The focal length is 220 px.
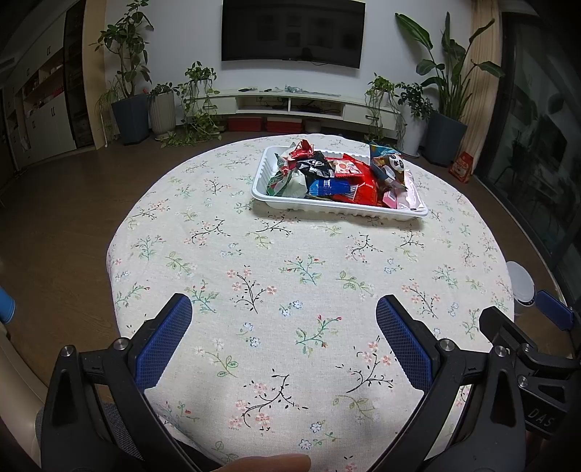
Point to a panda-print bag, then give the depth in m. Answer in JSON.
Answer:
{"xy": [390, 165], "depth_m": 0.324}

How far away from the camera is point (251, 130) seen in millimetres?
2153

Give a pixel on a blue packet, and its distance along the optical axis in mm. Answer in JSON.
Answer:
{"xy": [329, 187], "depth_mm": 310}

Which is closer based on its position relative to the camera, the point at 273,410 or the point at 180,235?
the point at 273,410

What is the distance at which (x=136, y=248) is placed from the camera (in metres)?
0.26

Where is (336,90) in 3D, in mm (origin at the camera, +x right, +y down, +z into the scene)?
(527, -1427, 1881)

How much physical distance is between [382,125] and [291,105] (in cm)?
96.9

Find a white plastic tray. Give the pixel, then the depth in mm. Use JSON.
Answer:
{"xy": [276, 198], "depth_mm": 305}

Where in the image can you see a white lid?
(521, 287)

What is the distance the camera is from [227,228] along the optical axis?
29.9 cm

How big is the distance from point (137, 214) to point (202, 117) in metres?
2.06

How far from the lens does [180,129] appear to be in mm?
2072

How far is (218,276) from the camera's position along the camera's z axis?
0.24m

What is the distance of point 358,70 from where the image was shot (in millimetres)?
1700

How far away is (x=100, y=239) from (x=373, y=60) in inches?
106.43

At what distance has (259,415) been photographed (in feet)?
0.44

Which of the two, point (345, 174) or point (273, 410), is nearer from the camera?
point (273, 410)

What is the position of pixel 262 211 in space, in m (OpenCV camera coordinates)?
(-0.031, -0.032, 0.329)

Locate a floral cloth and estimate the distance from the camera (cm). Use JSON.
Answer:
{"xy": [291, 276], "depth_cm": 24.4}

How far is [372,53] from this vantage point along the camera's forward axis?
1547 millimetres

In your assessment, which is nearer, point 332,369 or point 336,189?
point 332,369

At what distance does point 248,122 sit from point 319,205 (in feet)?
7.02
